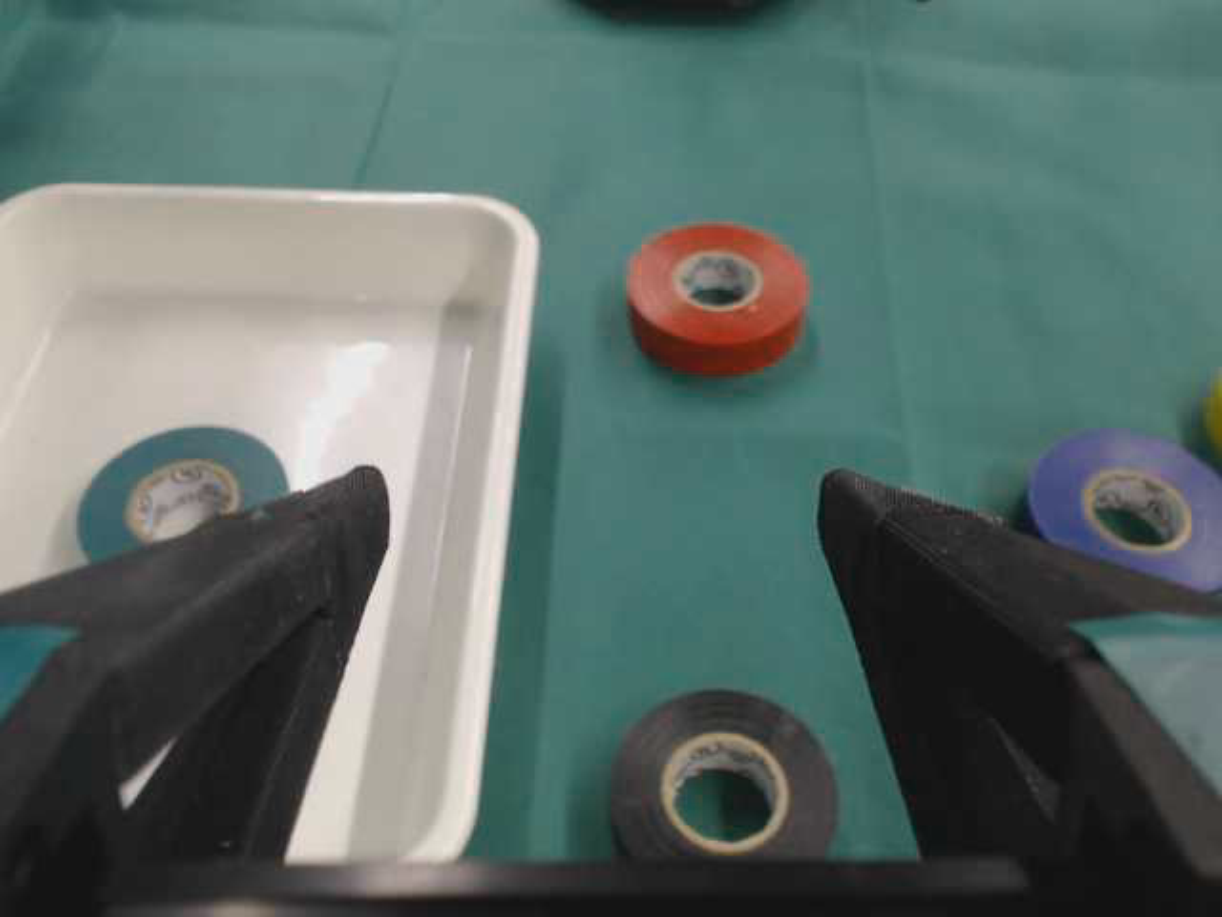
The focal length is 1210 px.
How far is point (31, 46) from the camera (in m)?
0.644
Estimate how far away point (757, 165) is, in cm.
58.5
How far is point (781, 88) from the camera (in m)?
0.627
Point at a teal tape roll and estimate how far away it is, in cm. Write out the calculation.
Pixel: (188, 476)
Edges: (79, 518), (268, 447)
Size in the image = sqrt((268 - 79)^2 + (518 - 447)^2) = 202 px
Real size: about 6.8 cm
Depth = focal length * real size / size in the image = 1210 * 6.8 / 202 = 40.7 cm
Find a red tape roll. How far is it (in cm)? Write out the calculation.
Pixel: (718, 295)
Edges: (629, 298), (806, 298)
Size in the image = 806 - 629 = 177 px
Real size: about 7.3 cm
Depth = focal length * real size / size in the image = 1210 * 7.3 / 177 = 49.9 cm
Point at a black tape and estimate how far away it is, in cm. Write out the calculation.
Pixel: (659, 749)
Edges: (615, 774), (833, 774)
Size in the image = 833 - 615 = 218 px
Real size: about 6.5 cm
Depth = focal length * real size / size in the image = 1210 * 6.5 / 218 = 36.1 cm
